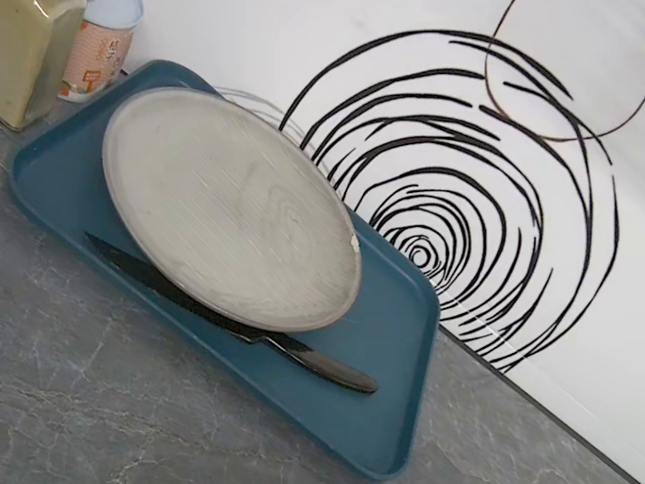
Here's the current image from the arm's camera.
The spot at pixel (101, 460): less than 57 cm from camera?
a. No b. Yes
b.
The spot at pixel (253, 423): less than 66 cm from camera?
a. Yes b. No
a.
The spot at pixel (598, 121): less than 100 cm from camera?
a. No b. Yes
b.
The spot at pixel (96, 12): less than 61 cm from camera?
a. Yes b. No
a.
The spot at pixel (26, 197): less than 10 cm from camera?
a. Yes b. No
b.
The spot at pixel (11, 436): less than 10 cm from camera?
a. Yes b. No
b.
